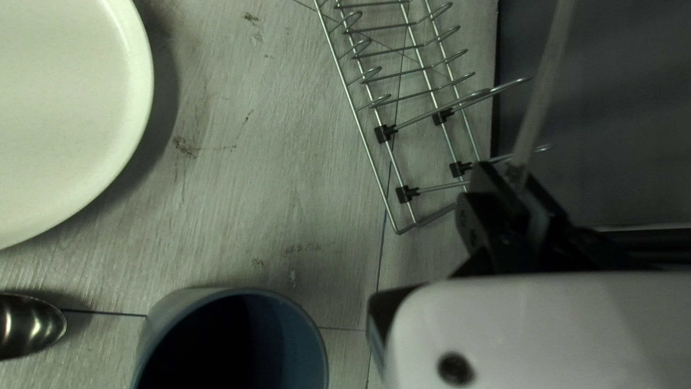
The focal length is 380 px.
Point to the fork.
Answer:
(547, 86)

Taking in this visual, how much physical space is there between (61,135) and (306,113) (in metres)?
0.197

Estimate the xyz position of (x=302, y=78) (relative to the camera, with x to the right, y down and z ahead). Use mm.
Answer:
(-37, -110, 379)

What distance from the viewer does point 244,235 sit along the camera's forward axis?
0.329 m

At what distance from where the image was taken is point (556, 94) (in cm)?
49.7

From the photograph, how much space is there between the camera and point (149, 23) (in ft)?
1.026

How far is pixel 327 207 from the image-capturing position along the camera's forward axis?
0.374 meters

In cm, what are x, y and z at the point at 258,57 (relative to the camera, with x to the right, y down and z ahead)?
(-7.6, -12.4, 35.8)

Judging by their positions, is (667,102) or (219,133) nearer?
(219,133)

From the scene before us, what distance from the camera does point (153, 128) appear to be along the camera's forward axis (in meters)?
0.304

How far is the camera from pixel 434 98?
0.464 metres

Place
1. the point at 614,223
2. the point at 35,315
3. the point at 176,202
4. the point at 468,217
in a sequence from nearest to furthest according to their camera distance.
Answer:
the point at 468,217 < the point at 35,315 < the point at 176,202 < the point at 614,223

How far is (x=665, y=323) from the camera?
7.3cm

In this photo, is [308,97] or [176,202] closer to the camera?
[176,202]

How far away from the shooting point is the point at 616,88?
0.441 metres

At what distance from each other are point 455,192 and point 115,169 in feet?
1.154

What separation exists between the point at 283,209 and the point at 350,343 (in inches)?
5.61

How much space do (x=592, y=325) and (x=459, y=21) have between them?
0.519 m
